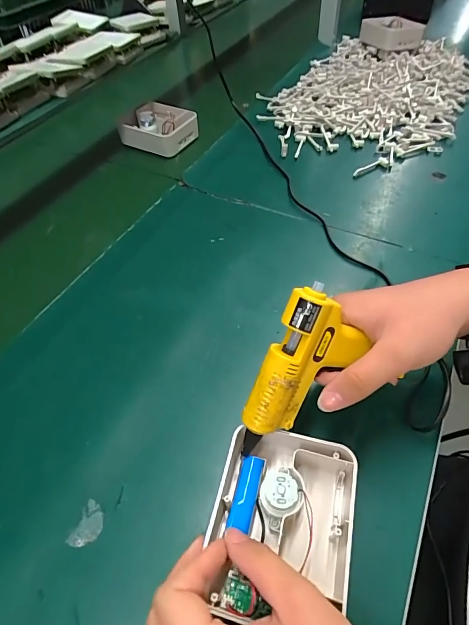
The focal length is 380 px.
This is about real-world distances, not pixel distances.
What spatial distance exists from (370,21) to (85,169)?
736 mm

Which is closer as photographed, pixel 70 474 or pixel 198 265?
pixel 70 474

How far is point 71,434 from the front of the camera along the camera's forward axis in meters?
0.378

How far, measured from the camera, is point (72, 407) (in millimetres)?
389

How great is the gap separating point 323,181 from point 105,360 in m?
0.415

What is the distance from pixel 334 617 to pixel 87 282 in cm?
41.3

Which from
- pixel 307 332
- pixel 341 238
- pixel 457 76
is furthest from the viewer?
pixel 457 76

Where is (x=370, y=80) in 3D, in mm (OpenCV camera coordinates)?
(272, -462, 748)

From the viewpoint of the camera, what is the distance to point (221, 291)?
454mm

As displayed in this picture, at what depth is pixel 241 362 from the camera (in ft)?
1.328

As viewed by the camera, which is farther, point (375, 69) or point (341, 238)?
point (375, 69)

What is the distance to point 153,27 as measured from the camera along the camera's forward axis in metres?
1.035

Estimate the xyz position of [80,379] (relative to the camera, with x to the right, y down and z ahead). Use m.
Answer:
(-0.163, 0.071, 0.399)

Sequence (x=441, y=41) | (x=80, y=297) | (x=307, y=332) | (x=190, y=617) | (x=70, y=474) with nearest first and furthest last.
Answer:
(x=190, y=617) < (x=307, y=332) < (x=70, y=474) < (x=80, y=297) < (x=441, y=41)

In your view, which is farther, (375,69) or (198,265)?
(375,69)

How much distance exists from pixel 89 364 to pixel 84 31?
1.101 metres

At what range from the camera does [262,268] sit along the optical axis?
47.8 cm

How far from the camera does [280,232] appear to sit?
1.702ft

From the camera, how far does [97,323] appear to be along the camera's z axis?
433 millimetres

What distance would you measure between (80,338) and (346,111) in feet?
1.974

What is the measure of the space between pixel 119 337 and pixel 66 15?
1.145 meters

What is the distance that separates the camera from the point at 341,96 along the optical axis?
0.714 metres

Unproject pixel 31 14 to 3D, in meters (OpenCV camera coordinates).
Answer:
(-0.615, -0.903, 1.136)
